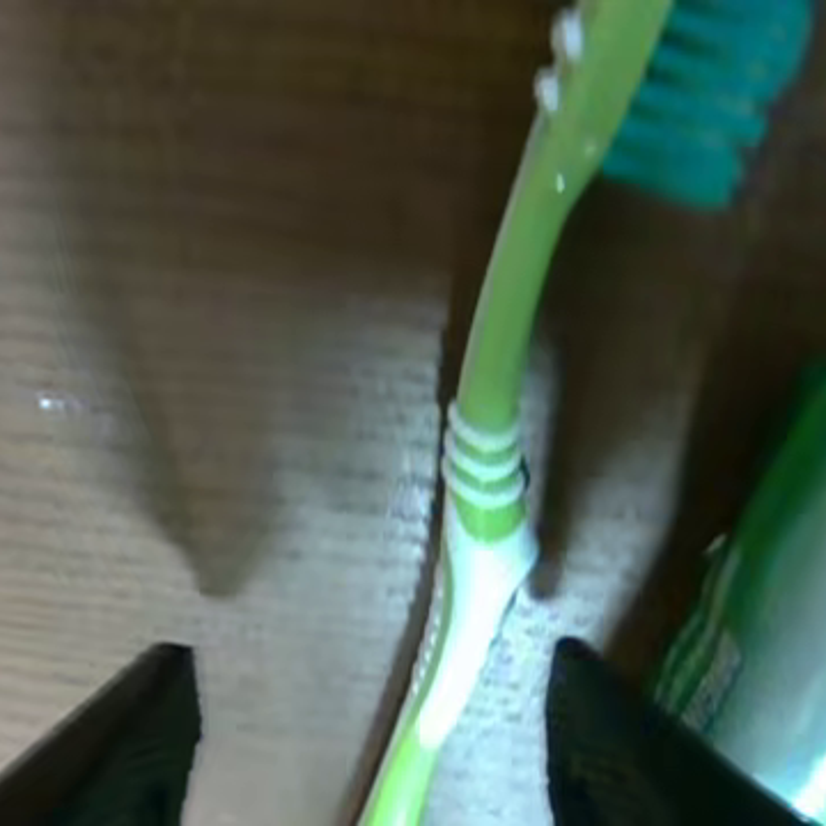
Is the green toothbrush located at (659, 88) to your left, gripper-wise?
no
